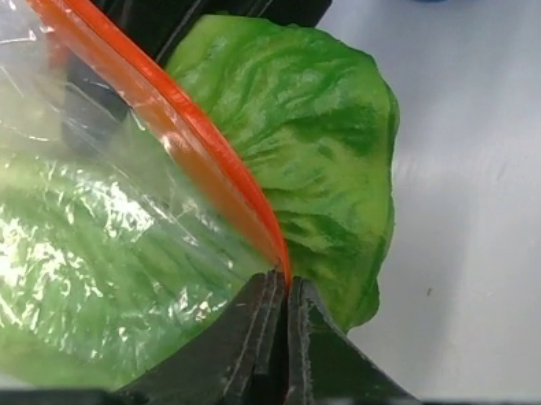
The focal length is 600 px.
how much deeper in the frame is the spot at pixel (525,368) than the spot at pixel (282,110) 10.8 cm
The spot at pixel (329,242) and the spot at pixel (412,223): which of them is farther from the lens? the spot at pixel (412,223)
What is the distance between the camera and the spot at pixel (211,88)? 16.2 cm
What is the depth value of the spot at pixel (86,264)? 15.1 cm
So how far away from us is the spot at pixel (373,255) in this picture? 14.8 cm
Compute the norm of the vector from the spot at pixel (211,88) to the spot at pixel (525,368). 19.5 cm
